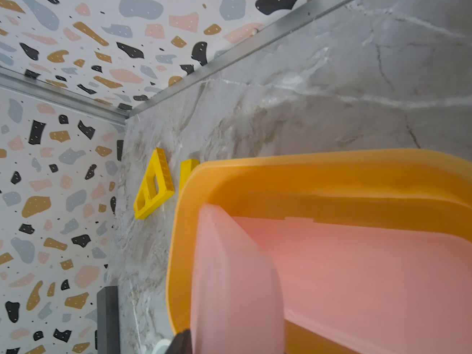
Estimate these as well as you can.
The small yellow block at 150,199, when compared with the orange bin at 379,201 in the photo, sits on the left.
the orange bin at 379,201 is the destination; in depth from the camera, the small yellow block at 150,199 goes closer
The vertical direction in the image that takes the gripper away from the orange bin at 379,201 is down.
